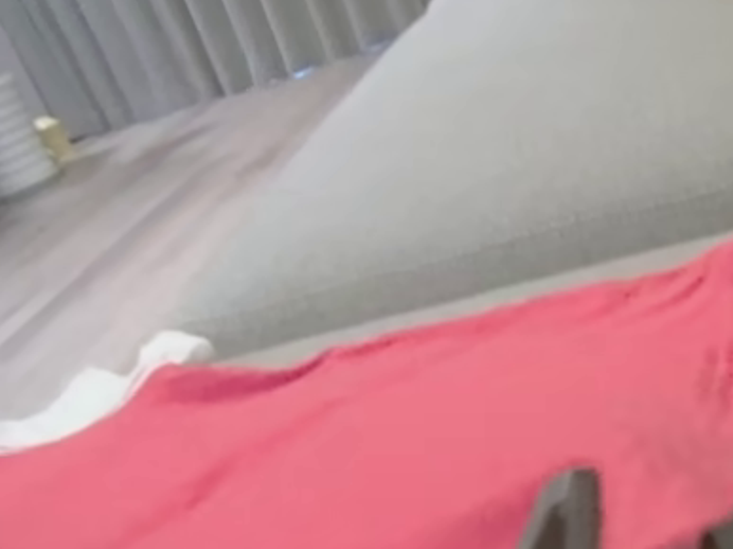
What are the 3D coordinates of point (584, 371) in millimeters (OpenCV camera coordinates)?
(70, 31, 302)

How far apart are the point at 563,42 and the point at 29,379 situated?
4.191 feet

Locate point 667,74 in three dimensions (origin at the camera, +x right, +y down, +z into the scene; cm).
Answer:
(23.2, -15.8, 72.7)

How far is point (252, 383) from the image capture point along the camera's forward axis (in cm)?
42.0

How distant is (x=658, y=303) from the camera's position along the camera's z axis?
0.339m

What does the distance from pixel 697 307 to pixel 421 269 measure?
1.090 feet

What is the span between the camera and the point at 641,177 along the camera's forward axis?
1.990 feet

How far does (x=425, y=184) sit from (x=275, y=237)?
0.397 ft

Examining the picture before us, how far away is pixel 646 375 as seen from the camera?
281 mm

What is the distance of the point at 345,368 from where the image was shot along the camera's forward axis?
400 mm

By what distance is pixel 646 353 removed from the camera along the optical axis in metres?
0.298

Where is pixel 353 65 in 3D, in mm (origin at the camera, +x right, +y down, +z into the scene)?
(-27, -764, 3743)

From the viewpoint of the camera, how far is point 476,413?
0.973ft

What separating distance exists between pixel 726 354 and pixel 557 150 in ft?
1.319

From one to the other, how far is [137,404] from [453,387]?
0.173 metres

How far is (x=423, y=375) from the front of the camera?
1.168 feet

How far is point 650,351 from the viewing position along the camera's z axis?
0.300 metres
